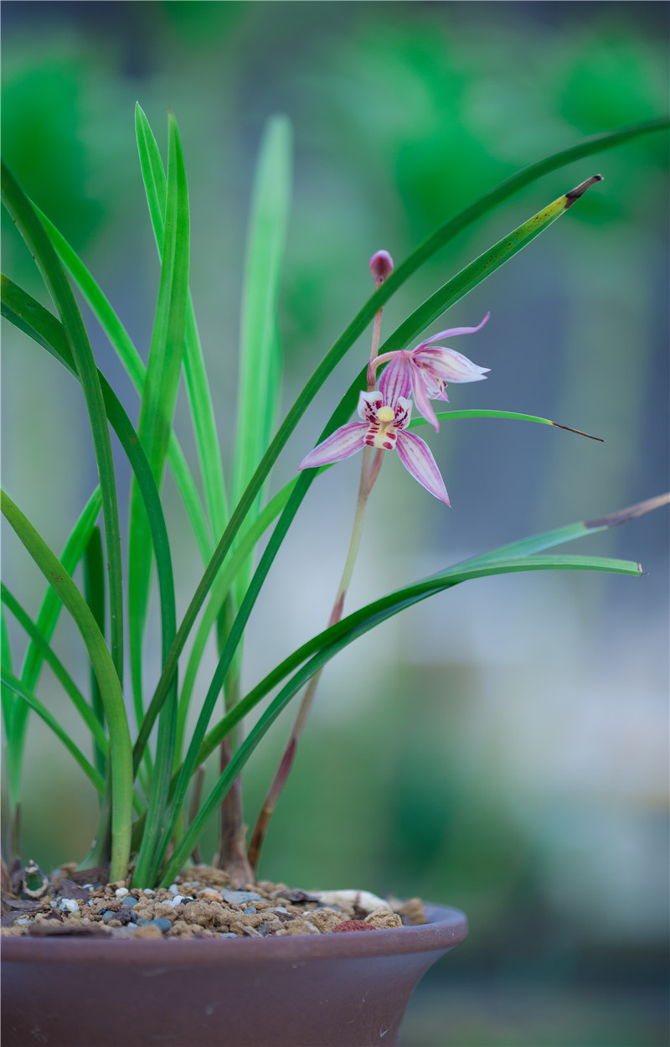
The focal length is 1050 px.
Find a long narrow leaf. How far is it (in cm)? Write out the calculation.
Position in the image: (158, 399)
Edge pixels: (137, 717), (171, 114)
Span in the image = √((171 - 137)² + (717 - 114)²) = 604 px
Actual span ≈ 20.6 cm
Distance = focal length · actual span / span in the image = 1050 · 20.6 / 604 = 35.8 cm
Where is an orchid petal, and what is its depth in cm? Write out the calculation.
Position in the image: (449, 365)
Edge pixels: (412, 354), (483, 375)
Span in the image = √((483 - 412)² + (375 - 354)²) = 74 px
Actual span ≈ 2.3 cm
Distance = focal length · actual span / span in the image = 1050 · 2.3 / 74 = 32.6 cm
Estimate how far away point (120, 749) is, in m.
0.334
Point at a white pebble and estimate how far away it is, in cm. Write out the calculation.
Position in the image: (353, 899)
Edge pixels: (315, 894), (390, 906)
Span in the image = √((390 - 315)² + (906 - 894)²) = 76 px
Actual span ≈ 2.8 cm
Distance = focal length · actual span / span in the image = 1050 · 2.8 / 76 = 38.7 cm
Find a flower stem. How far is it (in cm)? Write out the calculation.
Position in the image: (365, 486)
Edge pixels: (256, 867), (390, 256)
Span in the image = √((390 - 256)² + (867 - 256)²) = 626 px
Actual span ≈ 22.5 cm
Distance = focal length · actual span / span in the image = 1050 · 22.5 / 626 = 37.7 cm
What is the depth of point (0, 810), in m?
0.388
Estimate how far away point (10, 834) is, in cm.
38.8
